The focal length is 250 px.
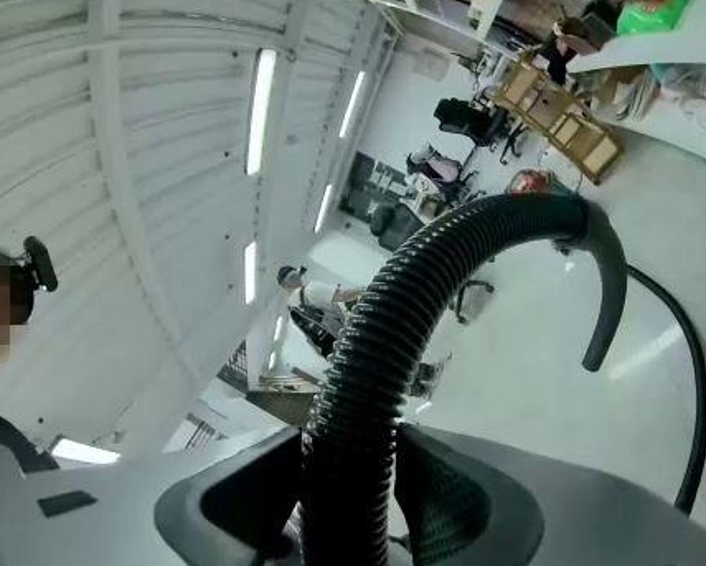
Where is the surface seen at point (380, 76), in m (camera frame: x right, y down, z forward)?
(0.615, -4.598, 4.763)

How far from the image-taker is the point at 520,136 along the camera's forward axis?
109.52 inches

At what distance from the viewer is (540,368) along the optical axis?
1.037m

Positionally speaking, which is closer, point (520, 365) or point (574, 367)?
point (574, 367)

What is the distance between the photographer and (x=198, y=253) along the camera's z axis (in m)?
2.814

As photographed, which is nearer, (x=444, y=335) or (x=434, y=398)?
(x=434, y=398)

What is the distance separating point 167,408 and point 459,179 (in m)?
5.786

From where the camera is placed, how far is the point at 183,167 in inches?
79.52

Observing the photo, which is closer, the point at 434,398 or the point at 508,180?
the point at 434,398

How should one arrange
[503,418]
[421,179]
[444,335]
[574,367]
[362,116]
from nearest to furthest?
[574,367] → [503,418] → [444,335] → [421,179] → [362,116]

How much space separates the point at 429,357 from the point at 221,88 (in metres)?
3.353

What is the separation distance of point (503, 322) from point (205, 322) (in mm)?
3935

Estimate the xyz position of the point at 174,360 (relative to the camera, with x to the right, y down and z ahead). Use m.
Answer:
(-2.645, 1.105, 3.102)

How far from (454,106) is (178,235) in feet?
12.569

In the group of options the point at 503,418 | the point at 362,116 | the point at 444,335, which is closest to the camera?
the point at 503,418

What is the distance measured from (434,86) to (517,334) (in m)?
5.769

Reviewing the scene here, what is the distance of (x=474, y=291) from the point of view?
2.237 meters

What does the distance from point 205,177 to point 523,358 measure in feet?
10.425

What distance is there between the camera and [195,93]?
168.8 centimetres

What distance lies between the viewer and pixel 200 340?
3.601m

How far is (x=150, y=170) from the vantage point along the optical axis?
168.8cm

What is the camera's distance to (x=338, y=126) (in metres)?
4.377

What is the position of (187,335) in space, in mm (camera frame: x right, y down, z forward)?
(-2419, 737, 3191)
